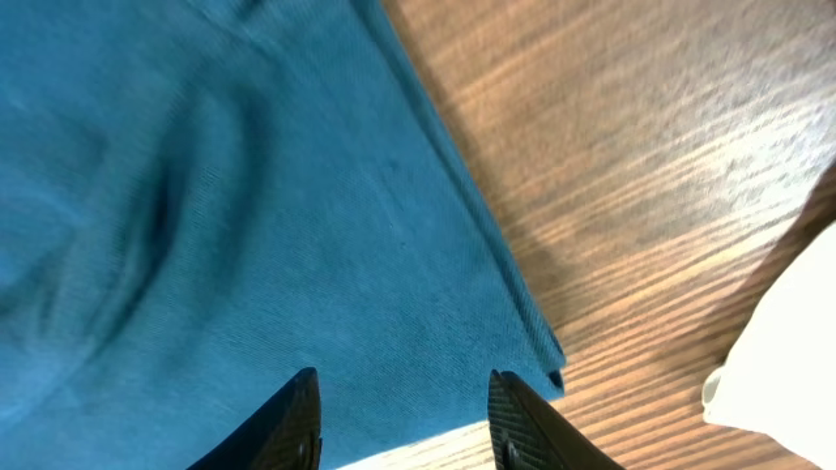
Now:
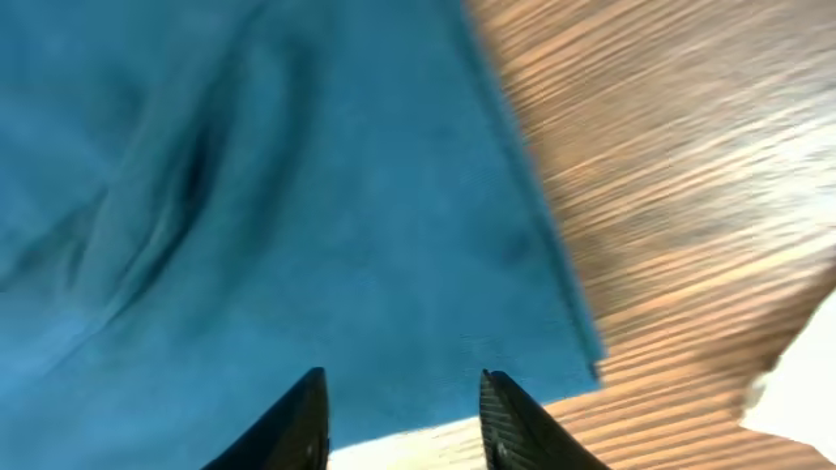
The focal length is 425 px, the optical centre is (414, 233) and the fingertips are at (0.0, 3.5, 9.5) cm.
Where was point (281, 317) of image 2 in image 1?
[257, 346]
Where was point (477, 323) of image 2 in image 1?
[441, 341]
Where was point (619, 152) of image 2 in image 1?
[559, 171]
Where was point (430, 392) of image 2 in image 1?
[406, 410]
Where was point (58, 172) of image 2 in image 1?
[25, 222]
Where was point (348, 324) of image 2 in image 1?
[321, 347]
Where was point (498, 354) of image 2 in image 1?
[464, 370]
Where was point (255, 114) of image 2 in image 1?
[213, 159]
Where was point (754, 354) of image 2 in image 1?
[706, 351]
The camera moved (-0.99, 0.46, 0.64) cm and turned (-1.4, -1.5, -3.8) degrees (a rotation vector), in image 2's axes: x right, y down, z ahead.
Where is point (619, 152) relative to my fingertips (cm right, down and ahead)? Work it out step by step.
Same point in image 1: (559, 171)
Lens distortion: small
Corrected for the turn = (559, 171) rotated by (1.4, 1.5, 3.8) degrees = (576, 170)
Parallax in x = 576 - 619 = -43 px
Pixels from centre = 576 - 414 = 162 px
Depth = (focal length * move right - pixels from centre * move ahead) / parallax = (425 * (-0.99) - 162 * 0.64) / (-43) = (-420.75 - 103.68) / (-43) = -524.43 / (-43) = 12.2 cm
Right of the camera = (x - centre x) * depth / focal length = (619 - 414) * 12.2 / 425 = 5.9 cm
Down from the camera = (y - centre y) * depth / focal length = (152 - 233) * 12.2 / 425 = -2.3 cm
Offset = (right, down, depth) - fingertips = (5.9, -2.3, 12.2) - (0.0, 3.5, 9.5) = (5.9, -5.8, 2.7) cm
If I closed now, would that point be between the fingertips? no
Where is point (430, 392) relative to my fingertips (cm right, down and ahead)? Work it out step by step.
Same point in image 1: (406, 410)
Lens distortion: small
Corrected for the turn = (406, 410) rotated by (1.4, 1.5, 3.8) degrees = (406, 397)
Parallax in x = 406 - 430 = -24 px
Pixels from centre = 406 - 414 = -8 px
Depth = (focal length * move right - pixels from centre * move ahead) / parallax = (425 * (-0.99) - (-8) * 0.64) / (-24) = (-420.75 - (-5.12)) / (-24) = -415.63 / (-24) = 17.3 cm
Right of the camera = (x - centre x) * depth / focal length = (430 - 414) * 17.3 / 425 = 0.7 cm
Down from the camera = (y - centre y) * depth / focal length = (392 - 233) * 17.3 / 425 = 6.5 cm
Offset = (right, down, depth) - fingertips = (0.7, 6.5, 17.3) - (0.0, 3.5, 9.5) = (0.7, 3.0, 7.8) cm
If I closed now, would that point be between the fingertips? no
